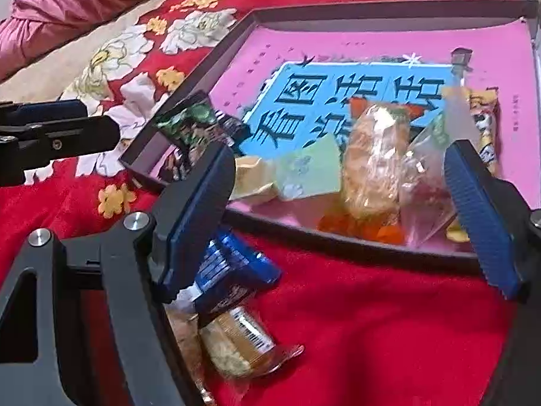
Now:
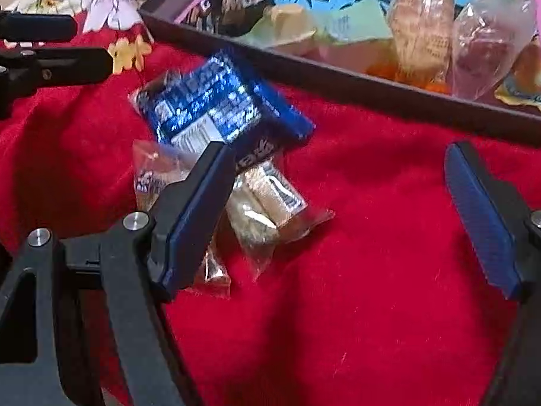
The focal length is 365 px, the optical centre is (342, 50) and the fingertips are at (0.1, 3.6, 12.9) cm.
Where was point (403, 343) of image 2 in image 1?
out of view
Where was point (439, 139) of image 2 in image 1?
[393, 281]
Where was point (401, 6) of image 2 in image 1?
[352, 149]
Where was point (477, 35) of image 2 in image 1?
[419, 180]
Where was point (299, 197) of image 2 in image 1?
[267, 339]
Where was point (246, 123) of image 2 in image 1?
[216, 274]
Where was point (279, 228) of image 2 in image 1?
[252, 364]
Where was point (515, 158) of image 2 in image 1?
[469, 291]
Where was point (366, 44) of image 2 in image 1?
[315, 198]
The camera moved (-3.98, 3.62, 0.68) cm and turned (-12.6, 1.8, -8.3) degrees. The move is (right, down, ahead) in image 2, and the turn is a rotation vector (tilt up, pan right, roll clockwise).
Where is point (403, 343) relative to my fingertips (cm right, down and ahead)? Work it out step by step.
Same point in image 1: out of view, so can't triangulate
Depth ≈ 11.1 cm
Right of the camera ≈ 2.4 cm
Down from the camera ≈ 11.9 cm
Offset = (right, down, depth) - fingertips = (2.4, 11.9, 11.1) - (0.1, 3.6, 12.9) = (2.3, 8.3, -1.8) cm
Would the fingertips close on that exact spot? no
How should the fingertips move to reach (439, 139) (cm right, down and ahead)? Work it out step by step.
Same point in image 1: (393, 281)
Lens distortion: large, but it has little effect on this depth
Corrected for the turn = (393, 281) rotated by (12.6, -1.8, 8.3) degrees = (352, 184)
Disparity in x = 352 - 439 = -87 px
Pixels from centre = 352 - 342 = 10 px
Depth = (focal length * move right - pixels from centre * move ahead) / disparity = (365 * (-3.98) - 10 * 0.68) / (-87) = (-1452.7 - 6.8) / (-87) = -1459.5 / (-87) = 16.8 cm
Right of the camera ≈ 4.6 cm
Down from the camera ≈ 4.3 cm
Offset = (right, down, depth) - fingertips = (4.6, 4.3, 16.8) - (0.1, 3.6, 12.9) = (4.5, 0.7, 3.9) cm
Would the fingertips close on that exact spot? no
